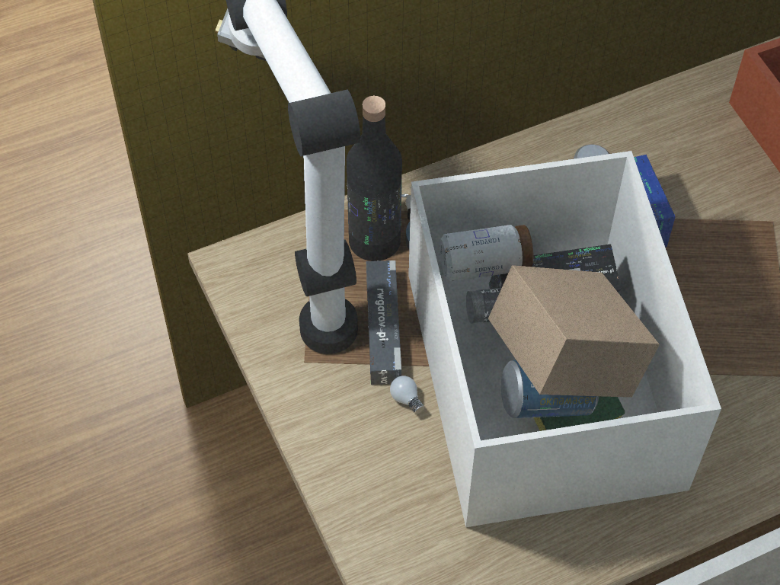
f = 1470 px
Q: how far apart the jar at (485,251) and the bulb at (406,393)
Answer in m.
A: 0.22 m
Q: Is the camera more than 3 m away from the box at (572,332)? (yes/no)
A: no
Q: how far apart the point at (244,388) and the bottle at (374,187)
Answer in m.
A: 1.09 m
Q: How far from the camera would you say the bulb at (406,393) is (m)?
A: 1.98 m
